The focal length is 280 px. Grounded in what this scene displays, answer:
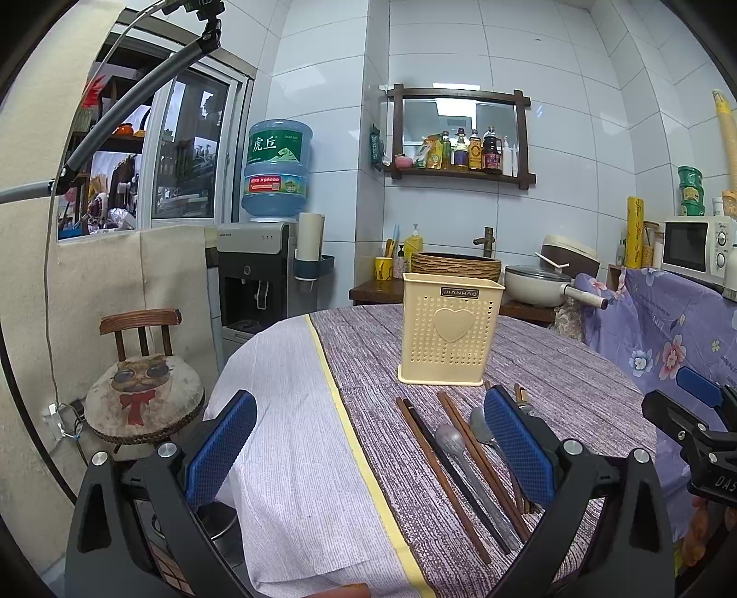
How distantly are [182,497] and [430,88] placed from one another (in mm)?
1724

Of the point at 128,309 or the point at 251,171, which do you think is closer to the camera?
the point at 128,309

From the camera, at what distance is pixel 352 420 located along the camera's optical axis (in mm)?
314

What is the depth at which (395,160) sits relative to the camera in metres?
1.26

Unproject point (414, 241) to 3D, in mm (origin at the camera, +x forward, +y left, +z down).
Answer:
(1351, -220, -331)

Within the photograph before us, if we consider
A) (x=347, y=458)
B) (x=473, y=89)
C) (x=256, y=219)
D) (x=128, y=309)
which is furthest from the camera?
(x=473, y=89)

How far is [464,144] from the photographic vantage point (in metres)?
1.16

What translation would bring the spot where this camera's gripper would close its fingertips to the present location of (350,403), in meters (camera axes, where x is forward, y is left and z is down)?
(0.218, 0.024, 0.086)

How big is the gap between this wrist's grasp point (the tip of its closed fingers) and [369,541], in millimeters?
141

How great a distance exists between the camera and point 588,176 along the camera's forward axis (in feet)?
3.39

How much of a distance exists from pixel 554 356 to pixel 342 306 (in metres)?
0.85

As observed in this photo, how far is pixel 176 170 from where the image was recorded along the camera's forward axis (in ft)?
2.59

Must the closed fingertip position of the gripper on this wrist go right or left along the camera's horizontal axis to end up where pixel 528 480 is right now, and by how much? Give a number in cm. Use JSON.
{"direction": "right", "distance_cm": 5.0}

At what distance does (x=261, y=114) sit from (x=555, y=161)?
1.49m

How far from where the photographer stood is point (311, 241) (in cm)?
92.4

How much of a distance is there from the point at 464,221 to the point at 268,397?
4.178 feet

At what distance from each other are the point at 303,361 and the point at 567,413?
0.42 metres

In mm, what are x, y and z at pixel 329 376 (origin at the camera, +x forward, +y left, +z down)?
(413, 60, 101)

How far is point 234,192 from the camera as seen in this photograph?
104.5 cm

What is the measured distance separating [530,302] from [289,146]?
3.425ft

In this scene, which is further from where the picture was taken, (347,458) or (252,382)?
(252,382)

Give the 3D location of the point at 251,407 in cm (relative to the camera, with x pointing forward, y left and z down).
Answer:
(10.1, 4.7, 3.9)

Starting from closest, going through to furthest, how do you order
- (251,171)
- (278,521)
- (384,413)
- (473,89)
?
(278,521)
(384,413)
(251,171)
(473,89)

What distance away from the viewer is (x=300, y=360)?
454 mm

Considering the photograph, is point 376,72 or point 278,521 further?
point 376,72

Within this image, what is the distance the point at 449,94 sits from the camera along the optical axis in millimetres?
1117

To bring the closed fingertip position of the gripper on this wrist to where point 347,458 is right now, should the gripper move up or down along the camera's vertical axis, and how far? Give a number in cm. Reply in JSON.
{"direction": "down", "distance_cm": 11.2}
